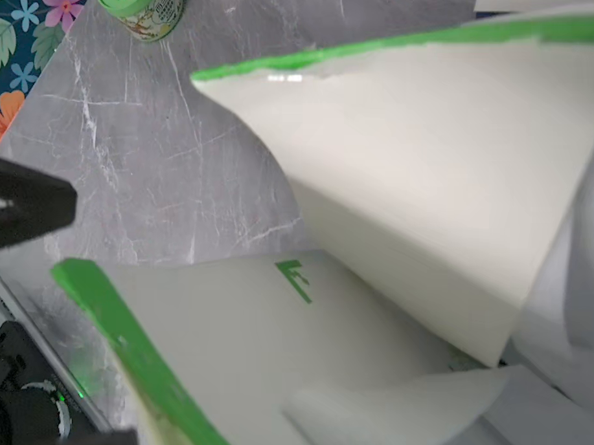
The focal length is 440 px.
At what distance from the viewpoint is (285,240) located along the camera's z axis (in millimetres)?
343

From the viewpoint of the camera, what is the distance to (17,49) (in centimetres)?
46.5

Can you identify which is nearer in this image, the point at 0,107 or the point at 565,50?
the point at 565,50

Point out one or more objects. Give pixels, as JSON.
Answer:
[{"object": "takeout receipts", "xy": [401, 425]}]

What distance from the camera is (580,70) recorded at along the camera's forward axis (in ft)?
0.23

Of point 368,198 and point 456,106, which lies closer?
point 456,106

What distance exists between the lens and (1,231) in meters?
0.10

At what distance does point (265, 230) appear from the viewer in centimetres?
34.8

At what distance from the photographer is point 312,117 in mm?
101

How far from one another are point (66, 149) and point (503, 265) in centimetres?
42.2

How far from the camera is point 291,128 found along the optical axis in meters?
0.11

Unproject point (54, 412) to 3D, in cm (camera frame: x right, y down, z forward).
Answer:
(-20.5, 15.1, 32.6)

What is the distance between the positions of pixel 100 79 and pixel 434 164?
0.41 m

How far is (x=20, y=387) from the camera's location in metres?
0.35

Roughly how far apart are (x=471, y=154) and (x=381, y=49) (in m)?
0.03

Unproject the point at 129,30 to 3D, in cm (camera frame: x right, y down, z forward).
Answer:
(-16.0, -17.1, 40.2)

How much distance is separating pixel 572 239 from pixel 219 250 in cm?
27.4

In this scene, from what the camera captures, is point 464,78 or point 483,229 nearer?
point 464,78
